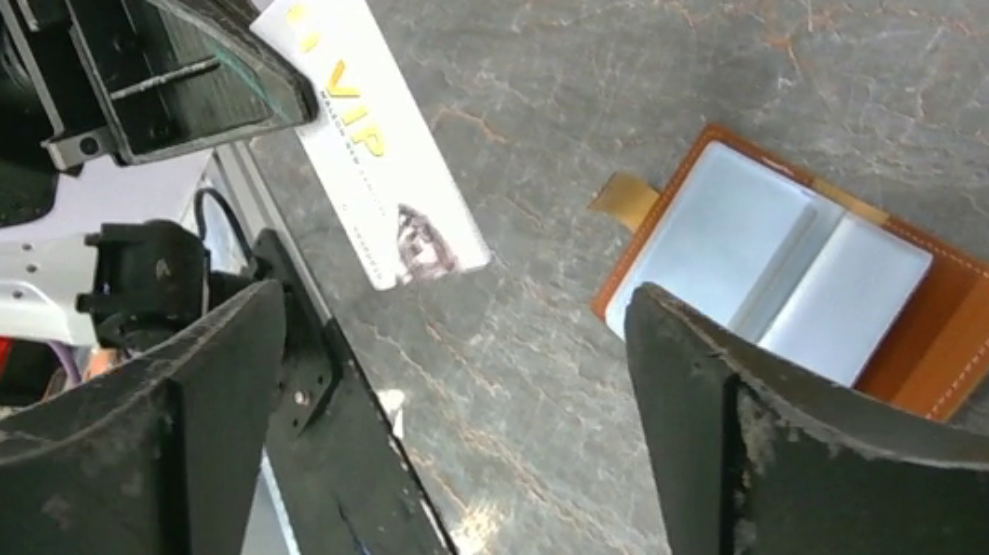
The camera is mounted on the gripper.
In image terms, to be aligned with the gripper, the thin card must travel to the right.
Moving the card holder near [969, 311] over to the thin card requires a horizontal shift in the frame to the left.
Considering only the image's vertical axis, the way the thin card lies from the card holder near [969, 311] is up.
